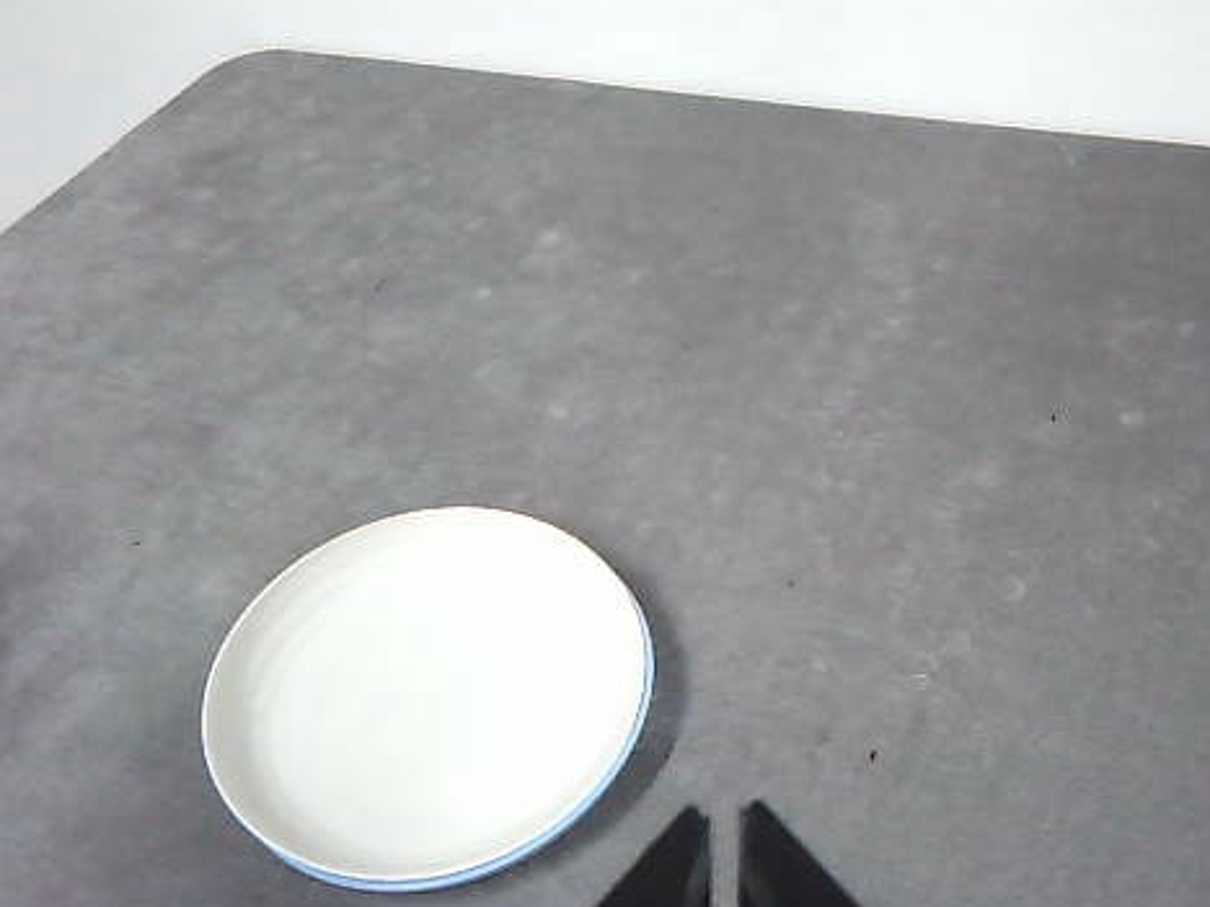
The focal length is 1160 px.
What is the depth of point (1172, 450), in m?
0.618
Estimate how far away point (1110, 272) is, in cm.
71.8
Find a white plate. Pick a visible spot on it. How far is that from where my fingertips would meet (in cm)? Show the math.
Where the fingertips would meet: pixel (728, 843), depth: about 12.3 cm
White plate: pixel (430, 691), depth: about 55.7 cm
Forward = object depth - fingertip depth = 55.7 - 12.3 = 43.4 cm
Right of the fingertips: about -13.9 cm
Down from the fingertips: about 3.1 cm
Distance = sqrt(forward^2 + right^2 + down^2) = sqrt(43.4^2 + (-13.9)^2 + 3.1^2) = 45.7 cm
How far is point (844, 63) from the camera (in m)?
0.856
